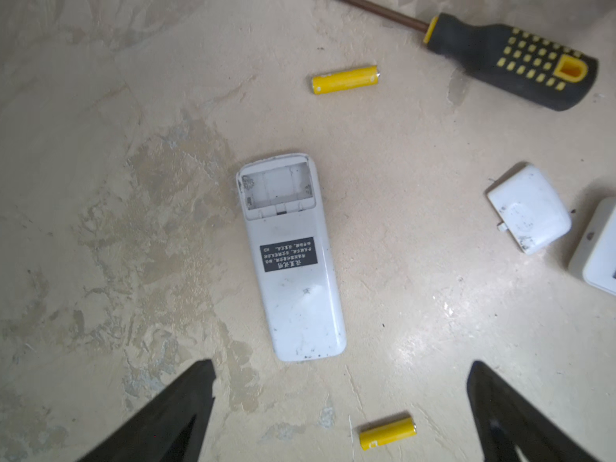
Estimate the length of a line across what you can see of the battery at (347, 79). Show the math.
Real size ~ 4.3 cm
Opposite edges: (312, 86), (379, 74)
Size in pixels = sqrt((379 - 312)**2 + (86 - 74)**2) = 68 px
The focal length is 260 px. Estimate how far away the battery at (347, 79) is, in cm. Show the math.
Distance from the camera = focal length * real size / size in pixels = 260 * 4.3 / 68 = 16.4 cm
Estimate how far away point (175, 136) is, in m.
0.191
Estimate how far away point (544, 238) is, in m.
0.173
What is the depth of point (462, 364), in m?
0.193
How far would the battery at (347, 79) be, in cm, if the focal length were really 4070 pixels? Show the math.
Distance from the camera = focal length * real size / size in pixels = 4070 * 4.3 / 68 = 257.4 cm
